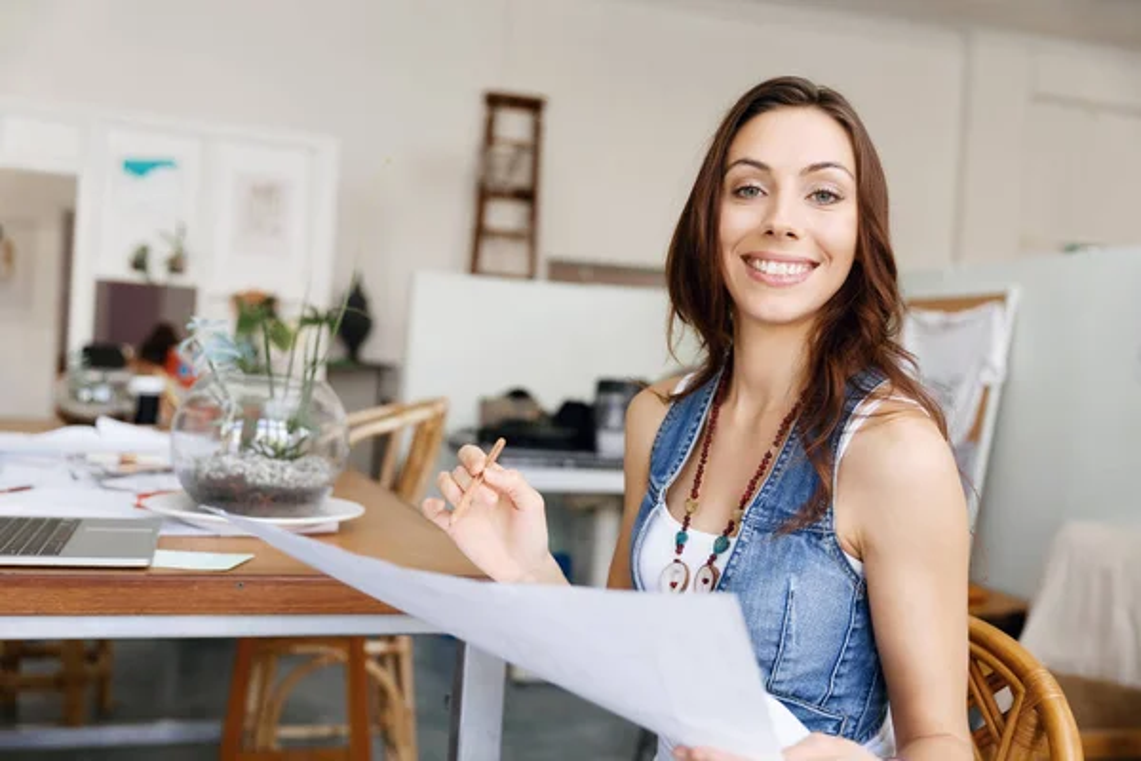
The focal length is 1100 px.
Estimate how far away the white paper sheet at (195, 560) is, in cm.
112.9
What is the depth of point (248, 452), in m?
1.39
